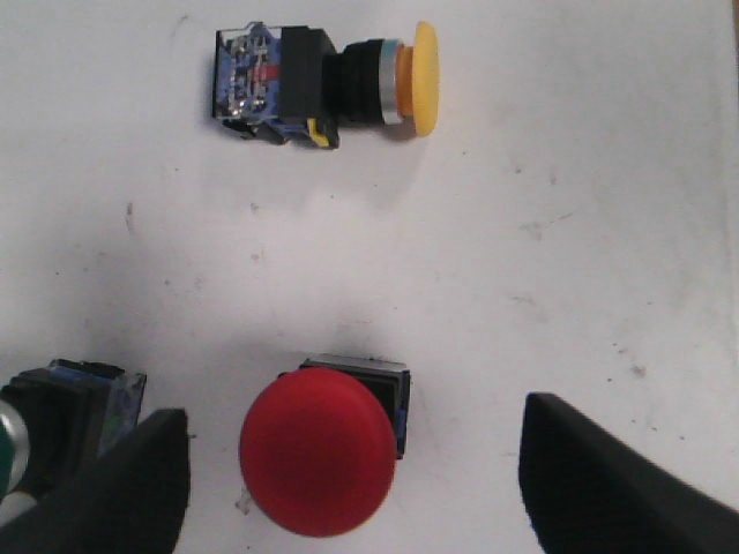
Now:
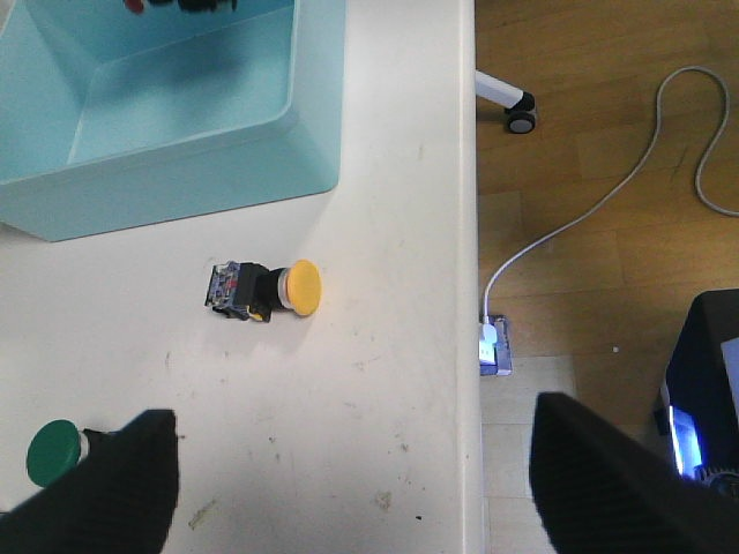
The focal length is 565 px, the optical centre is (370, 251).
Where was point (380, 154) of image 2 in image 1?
out of view
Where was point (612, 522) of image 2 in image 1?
on the gripper
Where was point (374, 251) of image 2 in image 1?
[540, 7]
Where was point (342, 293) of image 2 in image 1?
[481, 92]
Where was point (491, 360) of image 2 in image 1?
hidden
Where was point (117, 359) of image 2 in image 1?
[19, 218]
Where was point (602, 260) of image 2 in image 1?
hidden
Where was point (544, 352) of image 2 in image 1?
hidden
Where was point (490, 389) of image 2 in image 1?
hidden
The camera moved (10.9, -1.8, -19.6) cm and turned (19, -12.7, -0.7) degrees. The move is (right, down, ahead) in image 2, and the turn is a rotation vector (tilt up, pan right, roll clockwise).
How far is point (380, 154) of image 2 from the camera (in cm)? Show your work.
Same point in image 1: out of view, so can't triangulate
Depth ≈ 44.3 cm
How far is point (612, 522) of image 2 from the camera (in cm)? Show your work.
Same point in image 1: it moves with the camera, so can't triangulate
Depth ≈ 7.7 cm
